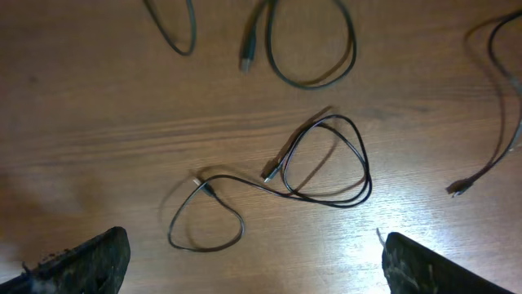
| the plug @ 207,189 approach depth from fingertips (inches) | 7.8 |
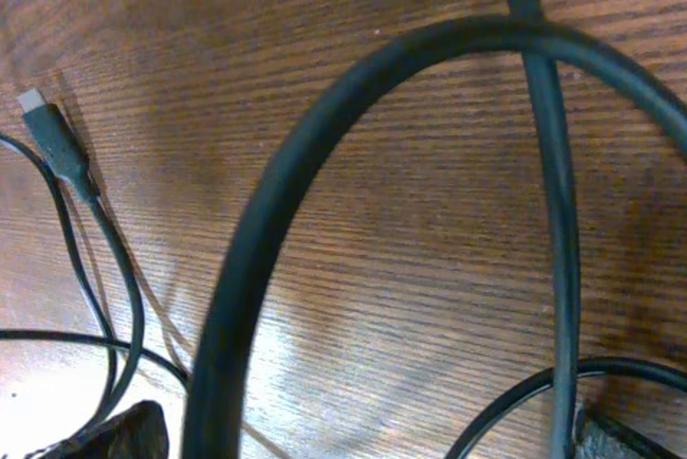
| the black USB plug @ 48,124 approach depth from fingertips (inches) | 3.8 |
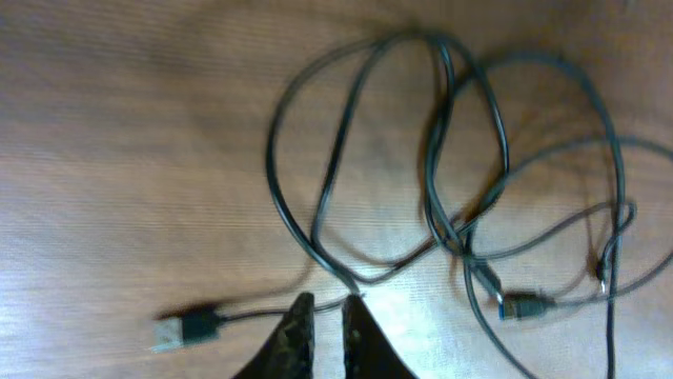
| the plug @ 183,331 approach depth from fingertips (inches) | 1.8 |
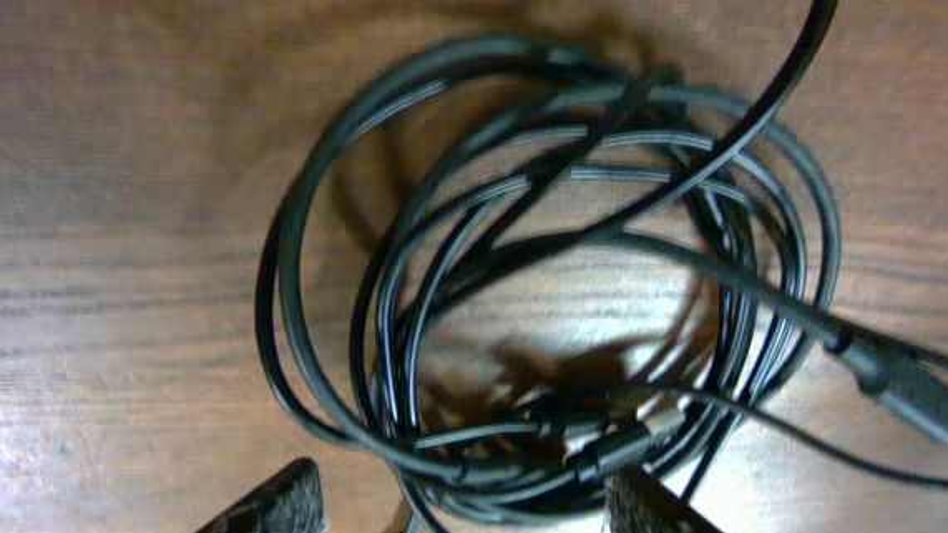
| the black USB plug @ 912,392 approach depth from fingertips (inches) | 0.7 |
